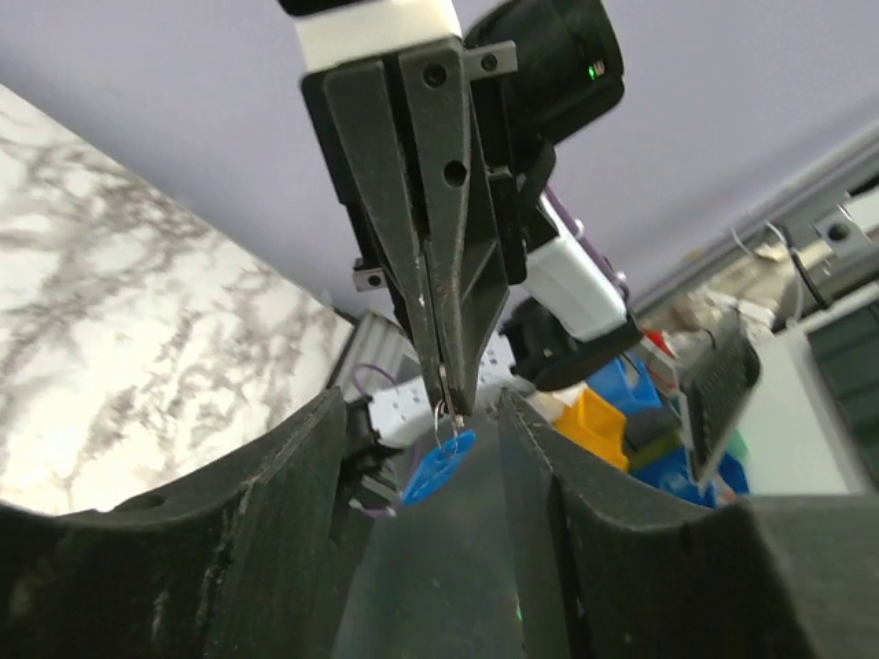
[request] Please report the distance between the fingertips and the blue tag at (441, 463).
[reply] Approx. 0.048 m.
